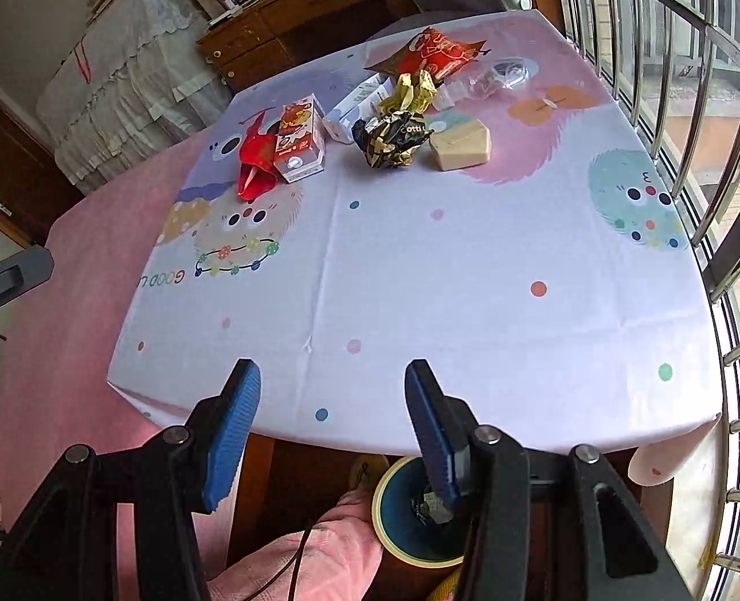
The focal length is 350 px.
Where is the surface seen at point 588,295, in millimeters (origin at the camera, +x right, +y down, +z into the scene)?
(174, -1, 240)

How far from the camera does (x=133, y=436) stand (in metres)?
0.532

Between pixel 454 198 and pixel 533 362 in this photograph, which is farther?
pixel 454 198

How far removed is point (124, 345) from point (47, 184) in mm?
3296

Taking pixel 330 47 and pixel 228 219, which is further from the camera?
pixel 330 47

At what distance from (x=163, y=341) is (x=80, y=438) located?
556 millimetres

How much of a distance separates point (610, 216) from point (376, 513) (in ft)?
2.059

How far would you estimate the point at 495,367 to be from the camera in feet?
0.810

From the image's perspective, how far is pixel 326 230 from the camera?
37.0cm

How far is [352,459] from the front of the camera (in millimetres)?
954

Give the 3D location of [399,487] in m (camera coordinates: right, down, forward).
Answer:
(0.073, 0.408, 0.689)

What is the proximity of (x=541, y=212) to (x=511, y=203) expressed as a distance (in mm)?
31

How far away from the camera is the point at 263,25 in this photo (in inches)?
47.26

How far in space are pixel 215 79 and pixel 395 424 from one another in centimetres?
198.7

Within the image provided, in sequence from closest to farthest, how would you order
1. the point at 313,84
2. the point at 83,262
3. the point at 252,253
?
the point at 252,253 < the point at 313,84 < the point at 83,262

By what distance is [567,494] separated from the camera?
0.064m

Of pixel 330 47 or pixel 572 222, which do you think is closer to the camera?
pixel 572 222

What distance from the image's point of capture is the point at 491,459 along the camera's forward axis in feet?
0.236

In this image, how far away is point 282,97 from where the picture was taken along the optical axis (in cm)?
58.5

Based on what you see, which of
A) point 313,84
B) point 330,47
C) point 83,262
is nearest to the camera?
point 313,84

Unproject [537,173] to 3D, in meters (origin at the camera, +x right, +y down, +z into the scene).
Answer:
(0.168, -0.120, 0.304)

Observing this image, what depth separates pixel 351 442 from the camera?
10.32 inches

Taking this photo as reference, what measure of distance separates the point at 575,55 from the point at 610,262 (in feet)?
1.208
